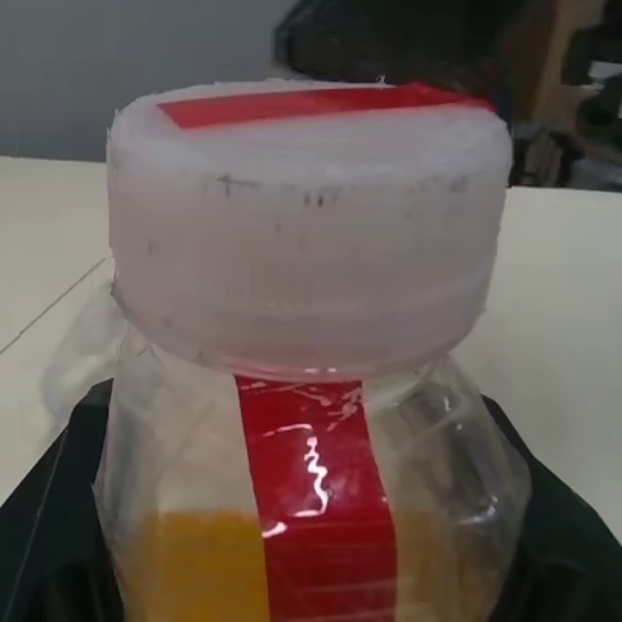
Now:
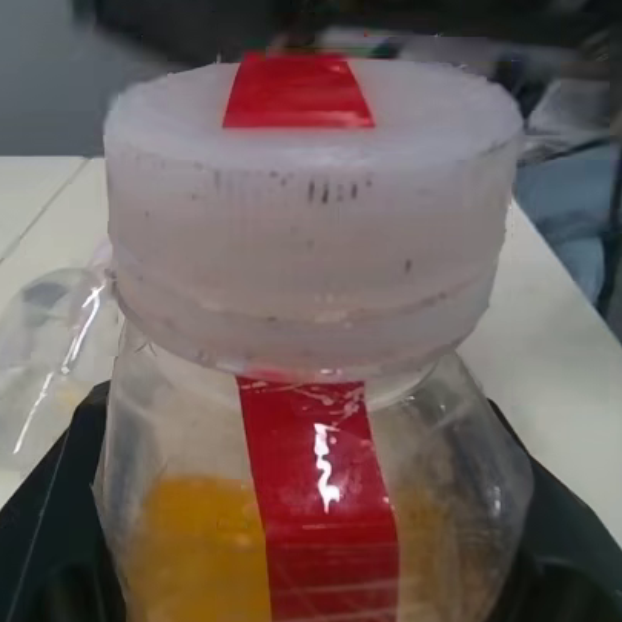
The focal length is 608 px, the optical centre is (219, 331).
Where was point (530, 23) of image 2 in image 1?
moved
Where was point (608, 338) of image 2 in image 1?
out of view
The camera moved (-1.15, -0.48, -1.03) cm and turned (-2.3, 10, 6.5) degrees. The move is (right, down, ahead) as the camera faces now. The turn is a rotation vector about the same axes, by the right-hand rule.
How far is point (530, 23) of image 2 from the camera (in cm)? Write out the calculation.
Match in image 1: it moved, so can't triangulate
Depth ≈ 11.6 cm
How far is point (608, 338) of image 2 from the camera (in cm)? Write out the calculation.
Match in image 1: out of view, so can't triangulate
Depth ≈ 35.4 cm
